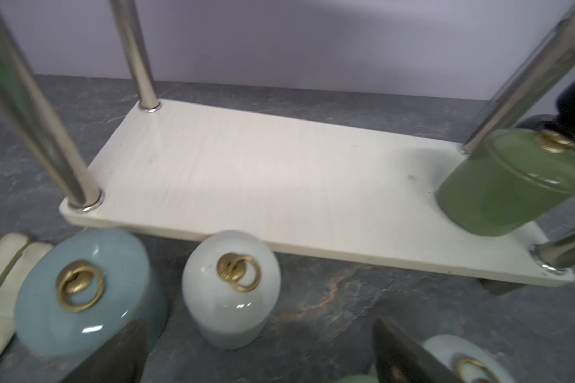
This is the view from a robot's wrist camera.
The gripper's vertical error to the chrome post seen at x=48, y=143, expressed in its own frame, is 4.9 cm up.
The lateral offset of the chrome post seen at x=48, y=143 from the gripper fingertips is 14.8 cm left.
The estimated depth of the chrome post seen at x=48, y=143 from the camera is 16.4 cm.
